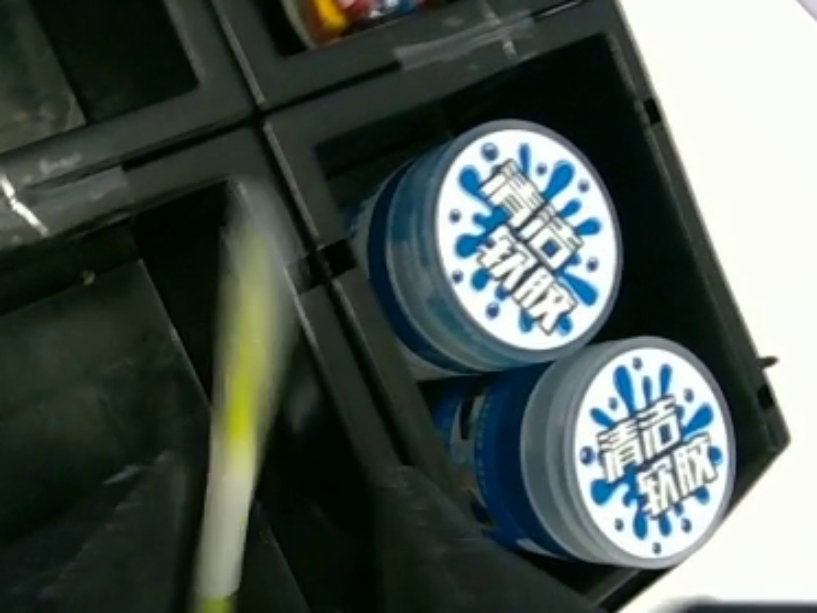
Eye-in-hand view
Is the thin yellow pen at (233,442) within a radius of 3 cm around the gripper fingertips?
no

